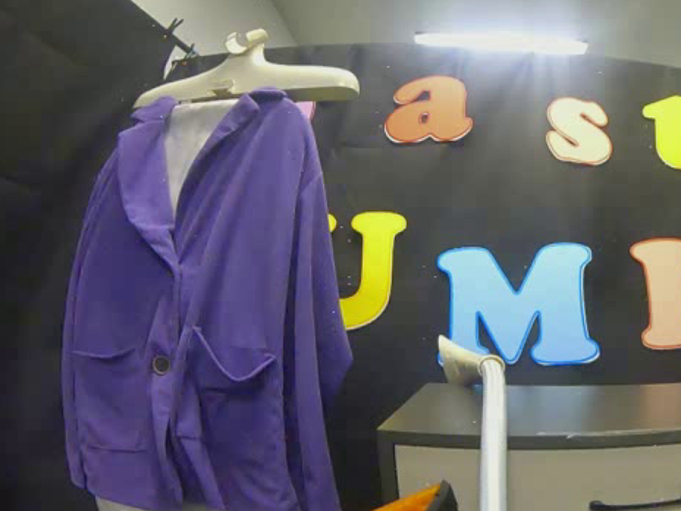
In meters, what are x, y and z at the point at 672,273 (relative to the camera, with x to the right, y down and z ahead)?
(0.709, 0.041, 0.856)

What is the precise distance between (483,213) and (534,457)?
0.746m

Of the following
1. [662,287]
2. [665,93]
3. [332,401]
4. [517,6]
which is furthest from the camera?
[517,6]

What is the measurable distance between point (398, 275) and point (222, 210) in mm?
579

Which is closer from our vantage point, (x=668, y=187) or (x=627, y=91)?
(x=668, y=187)

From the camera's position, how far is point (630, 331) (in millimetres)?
860

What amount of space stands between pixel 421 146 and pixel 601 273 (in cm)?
55.2

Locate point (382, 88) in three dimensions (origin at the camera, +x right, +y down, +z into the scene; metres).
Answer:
(0.076, -0.504, 1.234)

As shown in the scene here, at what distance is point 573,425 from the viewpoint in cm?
40.8

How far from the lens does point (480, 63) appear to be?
119.4 cm

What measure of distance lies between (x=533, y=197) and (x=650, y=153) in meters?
0.335

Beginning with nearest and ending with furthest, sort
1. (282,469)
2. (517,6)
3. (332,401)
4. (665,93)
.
(282,469) < (332,401) < (665,93) < (517,6)

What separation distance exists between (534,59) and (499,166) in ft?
1.382

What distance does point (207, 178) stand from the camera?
0.573 metres

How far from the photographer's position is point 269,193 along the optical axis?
55.6cm

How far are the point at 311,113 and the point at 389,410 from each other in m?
0.851

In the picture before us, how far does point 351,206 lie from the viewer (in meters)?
1.134

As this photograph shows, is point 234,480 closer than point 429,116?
Yes

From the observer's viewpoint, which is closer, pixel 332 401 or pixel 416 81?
pixel 332 401

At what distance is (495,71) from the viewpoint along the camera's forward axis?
1.172 metres

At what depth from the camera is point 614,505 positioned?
13.40 inches

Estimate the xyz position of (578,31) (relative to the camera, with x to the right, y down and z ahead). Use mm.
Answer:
(1283, -1633, 2418)

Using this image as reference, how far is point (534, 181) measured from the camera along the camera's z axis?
1.025m
